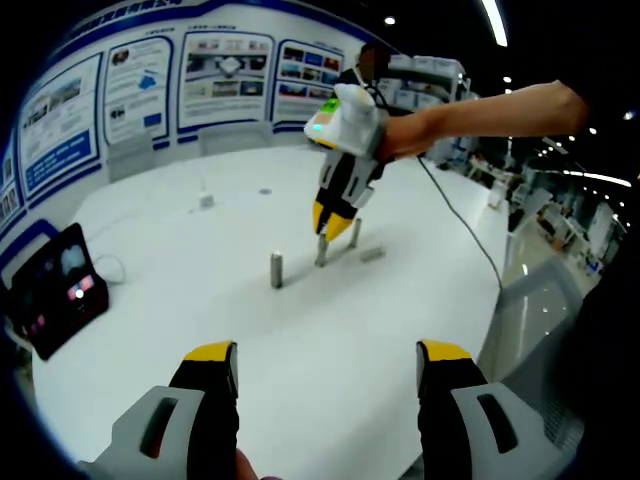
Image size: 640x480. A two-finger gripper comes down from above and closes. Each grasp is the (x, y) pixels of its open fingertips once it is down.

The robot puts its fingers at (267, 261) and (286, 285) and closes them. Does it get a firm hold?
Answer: Yes

